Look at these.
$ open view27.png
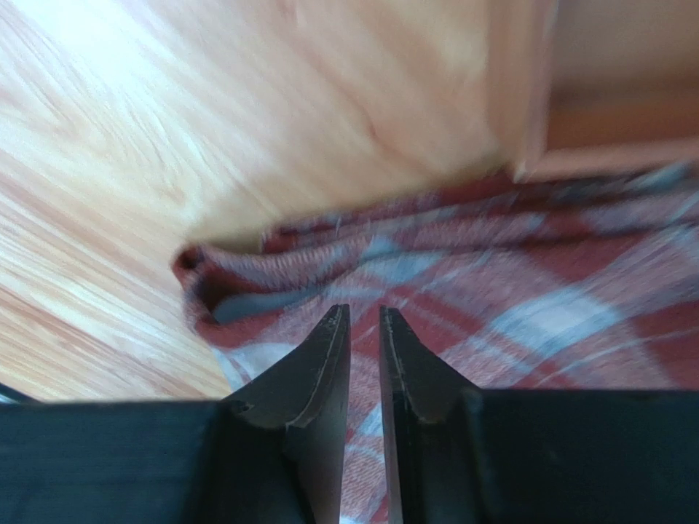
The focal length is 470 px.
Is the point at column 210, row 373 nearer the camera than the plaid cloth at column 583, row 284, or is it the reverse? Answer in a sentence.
From the camera's viewpoint, the closer of the point at column 210, row 373 and the plaid cloth at column 583, row 284 is the plaid cloth at column 583, row 284.

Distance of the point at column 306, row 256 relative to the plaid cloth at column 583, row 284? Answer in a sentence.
The point at column 306, row 256 lies at a distance from the plaid cloth at column 583, row 284 of about 106 mm.

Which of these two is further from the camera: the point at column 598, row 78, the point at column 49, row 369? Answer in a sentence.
Of the point at column 598, row 78 and the point at column 49, row 369, the more distant from the viewpoint is the point at column 49, row 369.

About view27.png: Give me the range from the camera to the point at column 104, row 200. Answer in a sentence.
The distance between the lens and the point at column 104, row 200 is 208 mm.

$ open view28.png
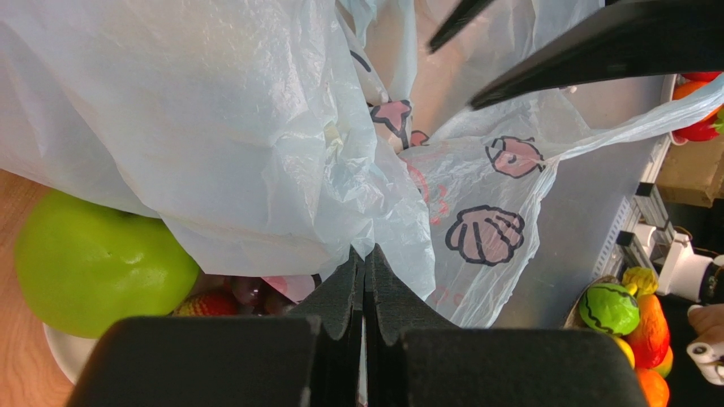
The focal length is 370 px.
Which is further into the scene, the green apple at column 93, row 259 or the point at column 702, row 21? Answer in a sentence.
Of the green apple at column 93, row 259 and the point at column 702, row 21, the one sitting further away is the green apple at column 93, row 259.

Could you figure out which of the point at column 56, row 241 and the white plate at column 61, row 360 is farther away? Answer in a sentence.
Given the point at column 56, row 241 and the white plate at column 61, row 360, the farther one from the lens is the white plate at column 61, row 360.

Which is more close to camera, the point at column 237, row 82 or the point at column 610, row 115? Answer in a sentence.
Measured from the camera, the closer of the point at column 237, row 82 and the point at column 610, row 115 is the point at column 237, row 82.

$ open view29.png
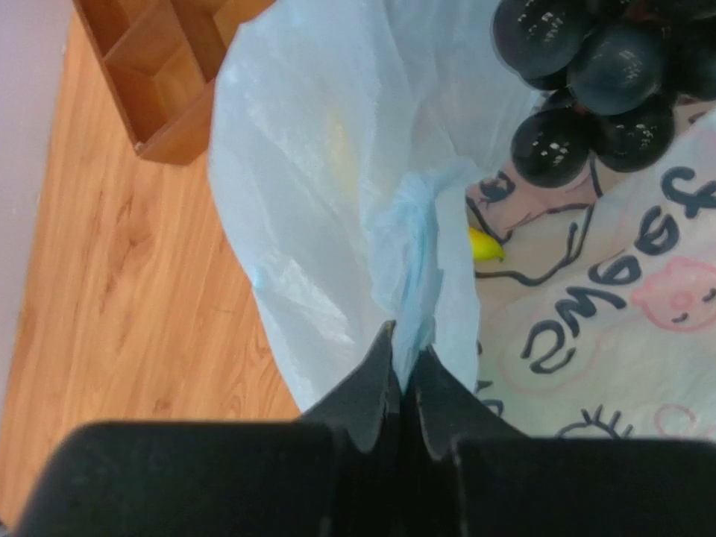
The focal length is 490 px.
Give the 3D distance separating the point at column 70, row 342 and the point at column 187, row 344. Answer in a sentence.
A string stretched from the point at column 70, row 342 to the point at column 187, row 344 would measure 177 mm.

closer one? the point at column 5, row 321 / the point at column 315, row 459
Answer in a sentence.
Between the point at column 5, row 321 and the point at column 315, row 459, the one more in the foreground is the point at column 315, row 459.

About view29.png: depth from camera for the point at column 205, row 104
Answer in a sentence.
From where the picture was taken, the point at column 205, row 104 is about 370 mm away.

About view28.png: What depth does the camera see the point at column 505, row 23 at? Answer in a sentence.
Looking through the camera, the point at column 505, row 23 is about 396 mm away.

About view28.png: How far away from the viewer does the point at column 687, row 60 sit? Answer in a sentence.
The distance between the lens and the point at column 687, row 60 is 107 mm.

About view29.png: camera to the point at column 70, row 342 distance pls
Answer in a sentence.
The scene depth at the point at column 70, row 342 is 550 mm.

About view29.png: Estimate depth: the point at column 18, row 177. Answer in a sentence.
The z-distance from the camera to the point at column 18, row 177 is 534 mm.

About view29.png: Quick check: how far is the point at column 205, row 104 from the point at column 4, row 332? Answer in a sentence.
The distance separating the point at column 205, row 104 and the point at column 4, row 332 is roughly 415 mm.

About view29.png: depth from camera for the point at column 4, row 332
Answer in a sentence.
The z-distance from the camera to the point at column 4, row 332 is 592 mm.

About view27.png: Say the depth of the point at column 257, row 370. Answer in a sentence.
The image puts the point at column 257, row 370 at a depth of 190 mm.

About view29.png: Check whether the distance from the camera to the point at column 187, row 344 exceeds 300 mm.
yes

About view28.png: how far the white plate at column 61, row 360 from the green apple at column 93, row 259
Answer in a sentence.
The actual distance between the white plate at column 61, row 360 and the green apple at column 93, row 259 is close to 103 mm.

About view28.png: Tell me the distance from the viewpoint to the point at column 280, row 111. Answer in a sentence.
Looking through the camera, the point at column 280, row 111 is about 127 mm away.

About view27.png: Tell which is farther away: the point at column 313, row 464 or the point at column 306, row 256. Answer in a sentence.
Comparing how far the point at column 313, row 464 and the point at column 306, row 256 are from the camera, the farther is the point at column 306, row 256.

